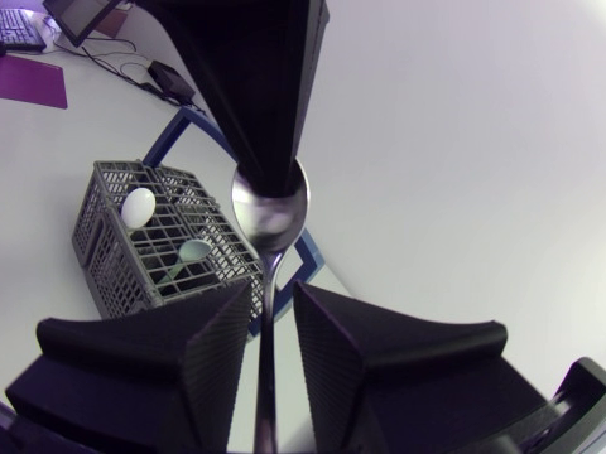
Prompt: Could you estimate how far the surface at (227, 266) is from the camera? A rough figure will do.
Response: It's 27 cm away.

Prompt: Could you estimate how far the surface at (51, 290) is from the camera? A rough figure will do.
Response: It's 21 cm away.

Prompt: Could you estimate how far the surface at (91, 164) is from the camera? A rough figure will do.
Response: It's 38 cm away.

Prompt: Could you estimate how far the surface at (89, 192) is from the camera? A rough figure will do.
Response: It's 24 cm away.

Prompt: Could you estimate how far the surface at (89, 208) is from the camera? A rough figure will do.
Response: It's 24 cm away.

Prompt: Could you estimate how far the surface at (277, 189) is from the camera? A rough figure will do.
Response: It's 10 cm away.

